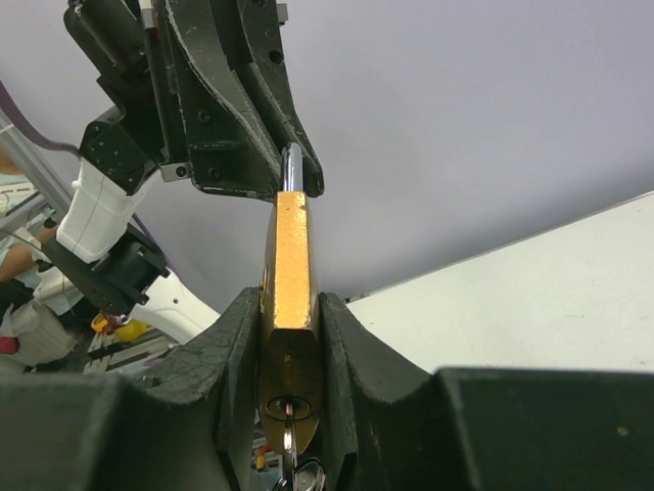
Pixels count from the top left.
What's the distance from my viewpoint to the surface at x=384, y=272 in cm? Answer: 90
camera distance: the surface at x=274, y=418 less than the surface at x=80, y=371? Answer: Yes.
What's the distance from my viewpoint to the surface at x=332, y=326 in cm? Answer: 11
